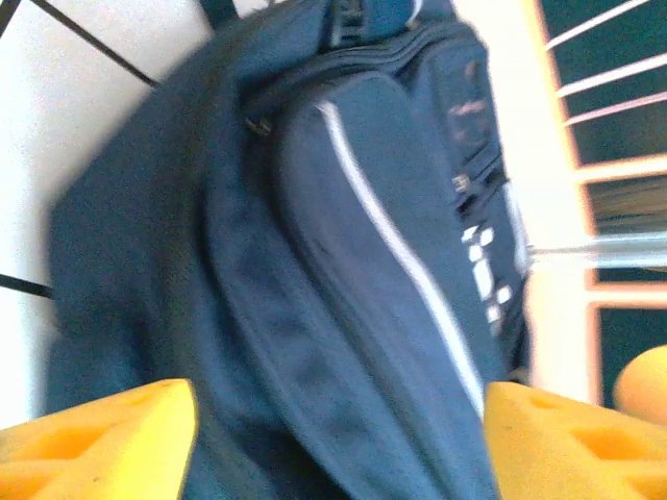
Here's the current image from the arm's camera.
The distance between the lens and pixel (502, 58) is 16.3 inches.
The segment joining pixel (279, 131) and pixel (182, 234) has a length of 2.2 inches.
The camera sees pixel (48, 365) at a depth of 5.8 inches.
